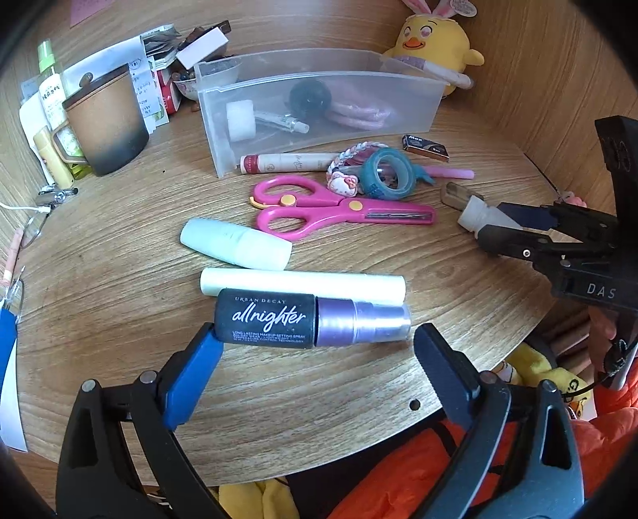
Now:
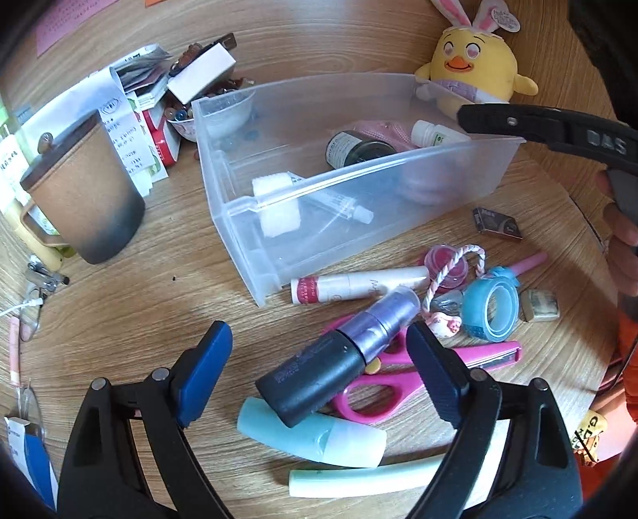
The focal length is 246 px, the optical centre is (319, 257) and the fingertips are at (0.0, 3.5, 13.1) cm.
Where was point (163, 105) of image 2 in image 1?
[170, 71]
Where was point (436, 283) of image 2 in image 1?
[342, 157]
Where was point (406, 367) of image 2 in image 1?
[317, 207]
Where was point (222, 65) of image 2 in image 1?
[218, 43]
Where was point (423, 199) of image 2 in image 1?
[353, 123]
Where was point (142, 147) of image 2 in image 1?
[152, 98]
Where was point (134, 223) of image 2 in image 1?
[139, 146]
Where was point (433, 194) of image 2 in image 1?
[361, 120]
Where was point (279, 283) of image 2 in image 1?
[235, 162]
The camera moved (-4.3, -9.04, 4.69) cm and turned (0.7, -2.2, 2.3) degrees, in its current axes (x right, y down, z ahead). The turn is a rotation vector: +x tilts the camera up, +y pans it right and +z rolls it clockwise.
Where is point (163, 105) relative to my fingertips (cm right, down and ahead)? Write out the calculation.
In image 1: (170, 71)
Lens distortion: too large to triangulate
Depth by eye ~ 18.8 cm
Right of the camera ~ -16.9 cm
Down from the camera ~ -16.5 cm
From the fingertips = (right, down, depth) - fingertips = (-16.9, -16.5, 18.8) - (0.0, 3.5, 13.1) = (-16.9, -20.0, 5.7) cm
Would closing now pinch that exact spot? no
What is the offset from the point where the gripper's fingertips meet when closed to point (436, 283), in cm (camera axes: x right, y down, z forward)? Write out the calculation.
In image 1: (342, 157)
Lens distortion: too large to triangulate
Depth by eye ~ 12.9 cm
Right of the camera ~ 6.7 cm
Down from the camera ~ 1.5 cm
From the fingertips = (right, down, depth) - fingertips = (6.7, 1.5, 12.9) - (0.0, 3.5, 13.1) = (6.7, -2.0, -0.2) cm
Would closing now pinch that exact spot? no
